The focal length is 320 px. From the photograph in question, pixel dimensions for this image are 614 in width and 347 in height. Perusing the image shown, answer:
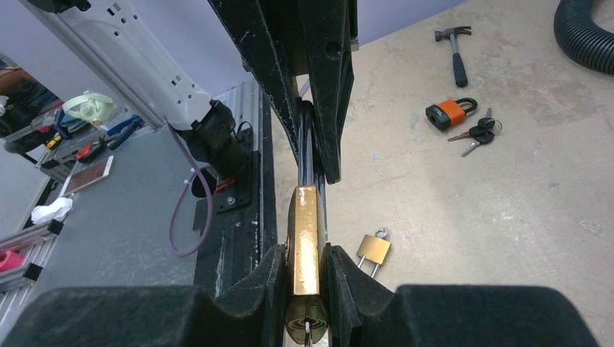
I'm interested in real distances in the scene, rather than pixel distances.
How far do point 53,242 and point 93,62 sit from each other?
16.13 inches

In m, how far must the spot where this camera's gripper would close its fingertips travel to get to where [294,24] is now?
0.119

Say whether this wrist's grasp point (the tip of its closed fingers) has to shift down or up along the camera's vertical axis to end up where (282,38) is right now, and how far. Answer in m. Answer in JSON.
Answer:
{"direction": "up", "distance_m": 0.113}

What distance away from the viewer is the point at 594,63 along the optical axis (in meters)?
0.437

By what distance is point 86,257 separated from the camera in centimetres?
62.1

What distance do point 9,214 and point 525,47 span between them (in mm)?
2864

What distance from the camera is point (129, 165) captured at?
30.46 inches

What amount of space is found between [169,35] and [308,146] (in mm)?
685

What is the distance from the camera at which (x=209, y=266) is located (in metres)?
0.492

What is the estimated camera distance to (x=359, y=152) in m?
0.527

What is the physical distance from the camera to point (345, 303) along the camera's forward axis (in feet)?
0.240

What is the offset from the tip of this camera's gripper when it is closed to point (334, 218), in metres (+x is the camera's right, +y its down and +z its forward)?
(0.034, 0.025, 0.321)

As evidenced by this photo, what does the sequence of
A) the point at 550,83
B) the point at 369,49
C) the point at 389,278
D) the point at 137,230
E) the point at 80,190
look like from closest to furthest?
the point at 389,278 < the point at 550,83 < the point at 137,230 < the point at 369,49 < the point at 80,190

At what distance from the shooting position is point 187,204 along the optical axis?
60.0 cm

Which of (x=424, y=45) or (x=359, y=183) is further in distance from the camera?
(x=424, y=45)

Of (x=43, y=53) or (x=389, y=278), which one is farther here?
(x=43, y=53)

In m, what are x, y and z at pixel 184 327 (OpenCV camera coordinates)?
(-0.012, 0.015, 0.030)

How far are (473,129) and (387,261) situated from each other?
0.235 m

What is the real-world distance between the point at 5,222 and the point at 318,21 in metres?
2.749

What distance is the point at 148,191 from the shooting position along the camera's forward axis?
676mm

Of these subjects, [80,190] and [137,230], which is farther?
[80,190]

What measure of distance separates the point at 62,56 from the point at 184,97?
605 mm

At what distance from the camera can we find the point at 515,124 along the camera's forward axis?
17.52 inches

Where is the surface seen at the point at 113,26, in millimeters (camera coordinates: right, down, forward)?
(-236, -179, 368)

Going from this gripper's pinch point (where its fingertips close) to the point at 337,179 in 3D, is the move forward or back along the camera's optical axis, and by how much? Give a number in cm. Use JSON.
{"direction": "forward", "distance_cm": 4.5}

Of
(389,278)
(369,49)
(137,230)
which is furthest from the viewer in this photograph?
(369,49)

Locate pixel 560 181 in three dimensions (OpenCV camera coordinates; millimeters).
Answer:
(300, 5, 375)
